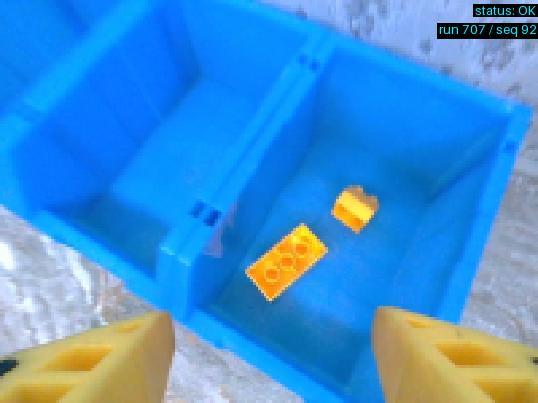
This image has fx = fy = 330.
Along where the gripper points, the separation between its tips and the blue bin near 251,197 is 5.6 inches.
